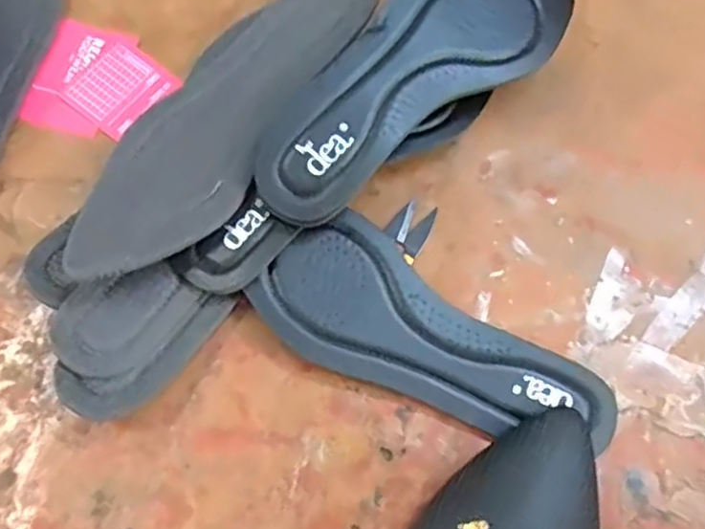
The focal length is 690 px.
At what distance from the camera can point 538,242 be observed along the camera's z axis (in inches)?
15.85

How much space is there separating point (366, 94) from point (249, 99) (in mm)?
72

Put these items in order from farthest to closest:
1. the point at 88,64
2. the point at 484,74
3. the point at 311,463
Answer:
the point at 88,64 → the point at 484,74 → the point at 311,463

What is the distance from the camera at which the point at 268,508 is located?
0.346 m

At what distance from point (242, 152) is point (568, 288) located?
0.199 metres

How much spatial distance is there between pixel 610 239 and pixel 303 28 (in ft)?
0.718

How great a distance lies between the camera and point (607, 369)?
37.1 cm

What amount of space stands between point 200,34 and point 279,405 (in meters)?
0.245

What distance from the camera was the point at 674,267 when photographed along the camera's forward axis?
39.4 centimetres

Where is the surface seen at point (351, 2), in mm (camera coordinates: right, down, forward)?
(0, -154, 406)

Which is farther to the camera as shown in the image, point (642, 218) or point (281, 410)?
point (642, 218)

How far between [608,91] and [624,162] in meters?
0.051

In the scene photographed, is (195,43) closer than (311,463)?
No

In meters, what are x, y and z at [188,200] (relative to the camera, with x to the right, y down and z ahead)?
(-0.086, -0.034, 0.365)

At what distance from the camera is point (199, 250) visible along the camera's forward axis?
0.363 metres

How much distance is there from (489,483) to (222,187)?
20.2cm

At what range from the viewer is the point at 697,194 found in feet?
1.347

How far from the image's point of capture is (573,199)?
16.24 inches

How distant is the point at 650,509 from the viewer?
34.3 cm

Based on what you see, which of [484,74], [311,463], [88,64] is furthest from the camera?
[88,64]

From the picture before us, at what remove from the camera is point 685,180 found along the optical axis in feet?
1.362

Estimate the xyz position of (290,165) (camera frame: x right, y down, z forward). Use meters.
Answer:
(-0.032, -0.052, 0.359)

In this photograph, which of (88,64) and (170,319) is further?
(88,64)
